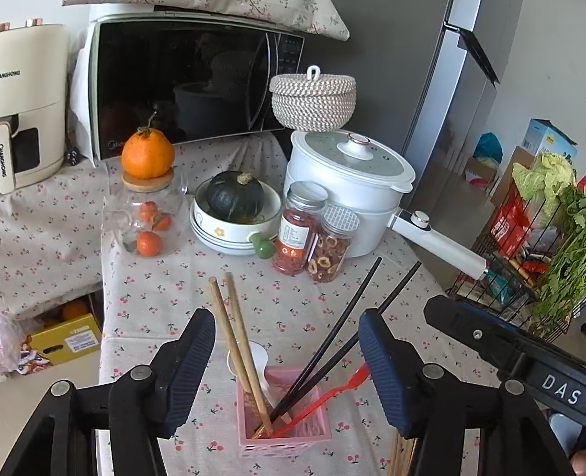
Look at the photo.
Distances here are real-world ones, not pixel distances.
The segment joining pixel (302,99) and pixel (472,214) has a length of 1.900 m.
A straight line from pixel (378,186) to pixel (365,321) would be 0.365 m long.
Of pixel (128,249) and pixel (472,214), the shallower in depth is pixel (128,249).
Between pixel (48,322) and pixel (365,321), the more distant from the lens is pixel (48,322).
The camera's distance to pixel (180,418) comes out to 0.069 m.
